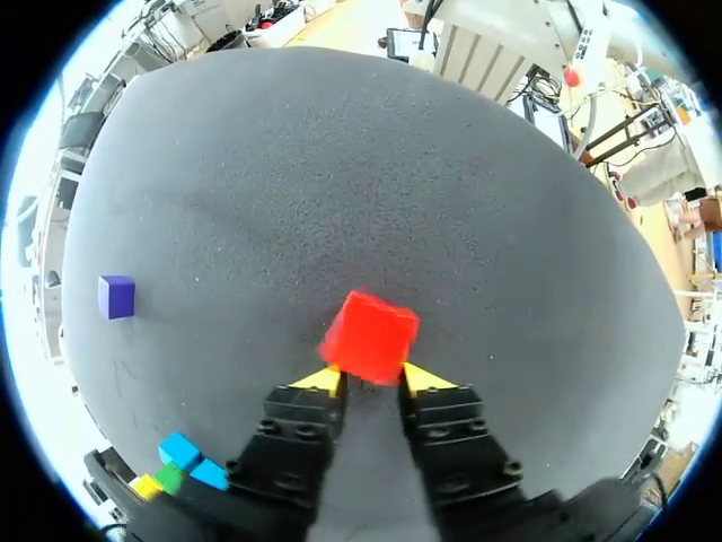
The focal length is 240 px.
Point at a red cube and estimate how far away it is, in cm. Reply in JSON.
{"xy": [369, 338], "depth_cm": 8.8}
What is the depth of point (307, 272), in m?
0.119
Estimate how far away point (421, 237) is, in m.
0.117
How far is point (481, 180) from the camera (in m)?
0.116
